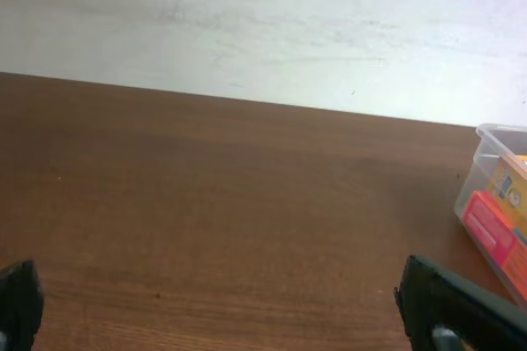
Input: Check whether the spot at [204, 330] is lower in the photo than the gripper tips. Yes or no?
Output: yes
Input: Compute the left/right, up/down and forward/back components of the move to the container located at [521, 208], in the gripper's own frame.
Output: right by 26.0 cm / down by 11.9 cm / forward by 19.6 cm
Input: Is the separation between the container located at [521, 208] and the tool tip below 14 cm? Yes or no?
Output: no
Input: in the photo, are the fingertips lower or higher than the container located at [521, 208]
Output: lower
